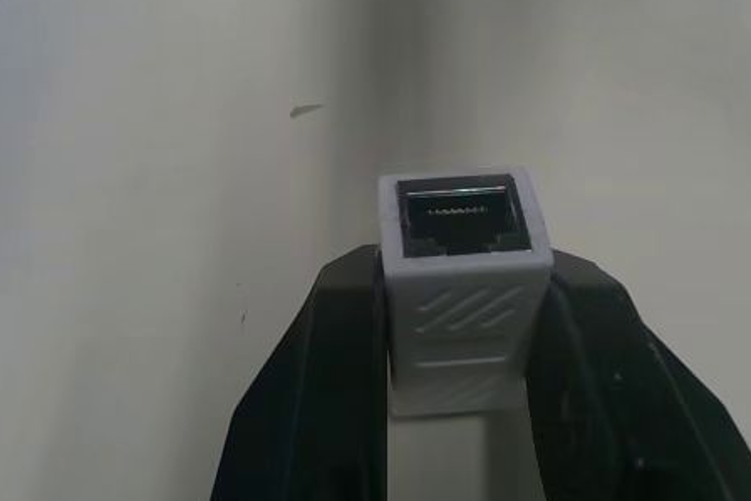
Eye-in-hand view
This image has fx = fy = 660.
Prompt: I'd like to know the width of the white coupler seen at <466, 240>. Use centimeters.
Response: 2.0 centimeters

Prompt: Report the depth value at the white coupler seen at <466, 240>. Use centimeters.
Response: 8.5 centimeters

